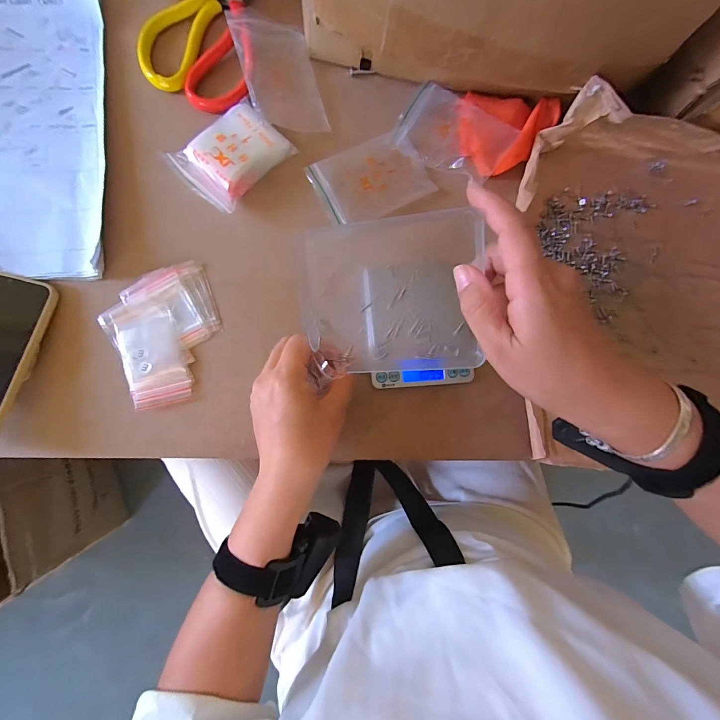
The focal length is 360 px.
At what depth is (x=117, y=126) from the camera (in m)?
0.344

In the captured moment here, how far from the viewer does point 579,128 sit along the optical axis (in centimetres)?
37.5

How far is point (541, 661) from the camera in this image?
19.8cm

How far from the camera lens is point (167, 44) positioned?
35.8 centimetres

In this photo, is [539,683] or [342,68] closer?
[539,683]

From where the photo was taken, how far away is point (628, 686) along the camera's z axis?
0.596ft

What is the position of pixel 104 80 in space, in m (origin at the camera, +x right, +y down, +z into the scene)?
(-0.248, -0.271, 0.348)

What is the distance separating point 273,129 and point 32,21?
0.247 metres

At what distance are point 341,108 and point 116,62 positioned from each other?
222 mm

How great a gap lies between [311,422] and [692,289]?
17.69 inches

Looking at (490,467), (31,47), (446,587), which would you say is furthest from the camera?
(490,467)

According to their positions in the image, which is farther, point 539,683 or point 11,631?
point 11,631

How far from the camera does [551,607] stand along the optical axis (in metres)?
0.226

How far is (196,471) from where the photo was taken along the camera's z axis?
15.24 inches

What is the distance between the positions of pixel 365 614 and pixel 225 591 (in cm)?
10.8

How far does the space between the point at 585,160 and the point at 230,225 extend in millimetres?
401

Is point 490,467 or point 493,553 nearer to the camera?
point 493,553

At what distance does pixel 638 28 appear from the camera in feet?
0.974

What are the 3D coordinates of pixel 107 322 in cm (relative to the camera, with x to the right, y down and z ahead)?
(-23.9, -3.6, 34.0)

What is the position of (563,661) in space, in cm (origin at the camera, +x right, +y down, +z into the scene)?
(10.9, 16.1, 19.2)

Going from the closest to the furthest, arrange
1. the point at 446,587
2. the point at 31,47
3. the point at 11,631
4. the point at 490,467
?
the point at 446,587
the point at 31,47
the point at 490,467
the point at 11,631

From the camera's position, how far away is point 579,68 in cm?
33.7

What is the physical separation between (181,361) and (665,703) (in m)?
0.399
